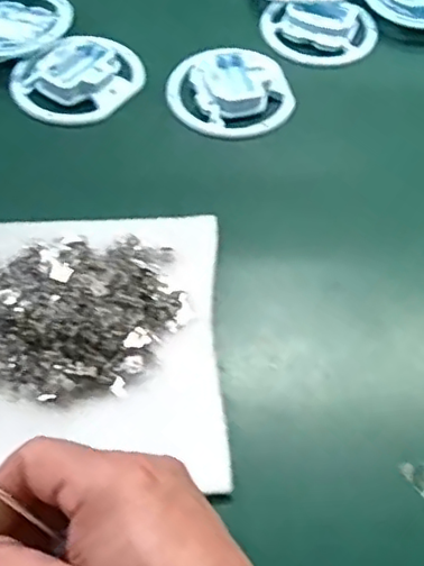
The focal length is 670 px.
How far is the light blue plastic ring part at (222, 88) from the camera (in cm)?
56.2
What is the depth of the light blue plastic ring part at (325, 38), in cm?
60.0
